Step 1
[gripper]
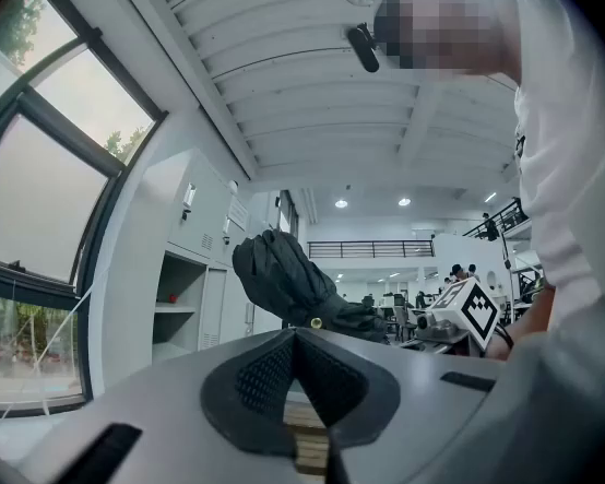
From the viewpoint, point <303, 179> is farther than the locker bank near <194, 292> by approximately 1.40 m.
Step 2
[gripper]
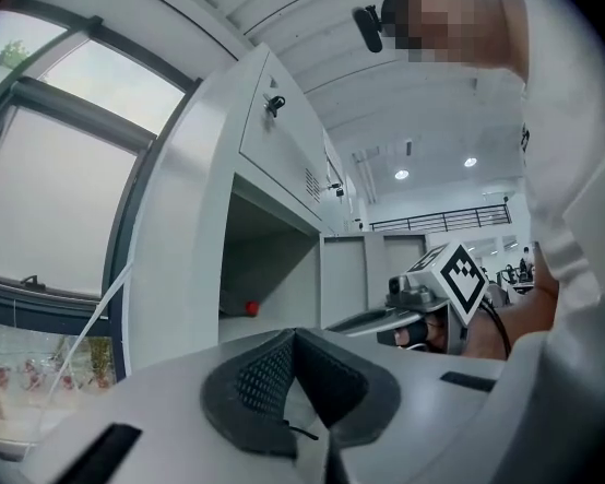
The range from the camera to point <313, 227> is 0.36 m.
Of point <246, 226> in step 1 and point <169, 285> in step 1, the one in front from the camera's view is point <169, 285> in step 1.
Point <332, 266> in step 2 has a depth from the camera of 0.38 m.
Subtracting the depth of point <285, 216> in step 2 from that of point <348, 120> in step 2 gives 1.30 m.
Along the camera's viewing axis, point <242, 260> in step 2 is 0.52 m out.
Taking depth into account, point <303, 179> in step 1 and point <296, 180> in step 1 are 0.09 m apart.
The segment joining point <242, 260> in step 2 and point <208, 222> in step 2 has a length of 0.40 m.
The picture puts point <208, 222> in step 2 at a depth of 0.14 m.
